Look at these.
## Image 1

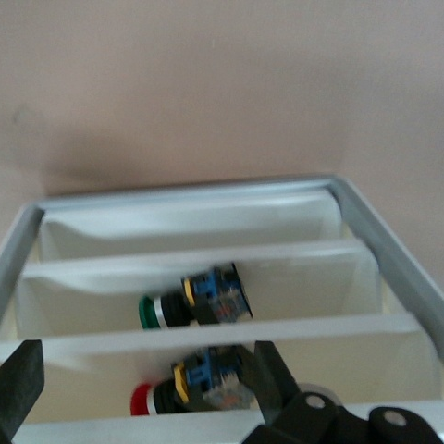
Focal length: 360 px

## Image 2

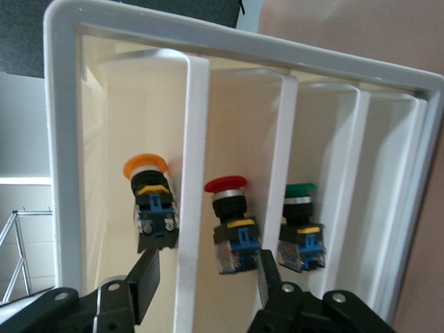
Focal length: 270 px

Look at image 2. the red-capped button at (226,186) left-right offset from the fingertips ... 0.5 inches to the right
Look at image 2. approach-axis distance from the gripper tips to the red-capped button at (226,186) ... 2.6 inches
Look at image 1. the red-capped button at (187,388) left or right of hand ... right
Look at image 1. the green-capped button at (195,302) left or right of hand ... right
